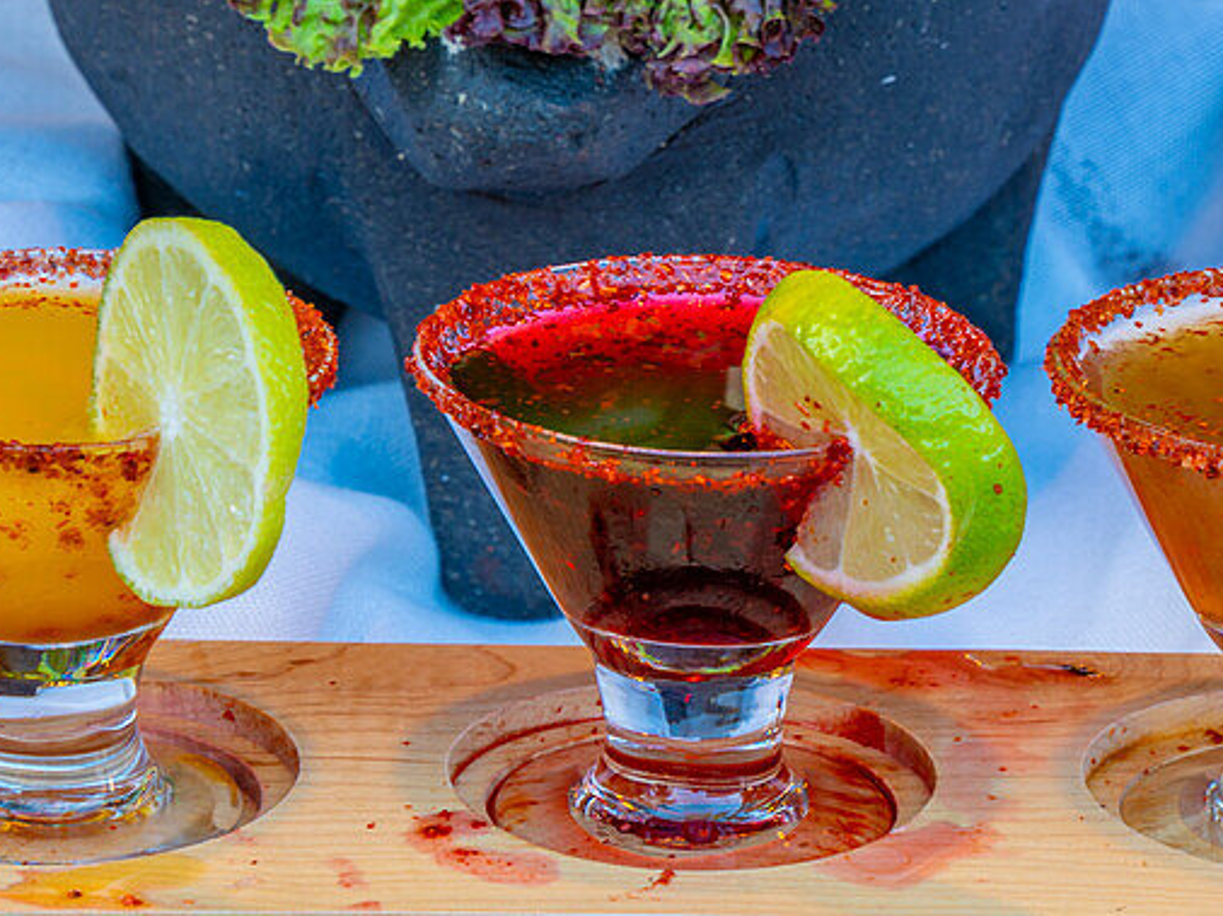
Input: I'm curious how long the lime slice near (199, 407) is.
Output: 5.8cm
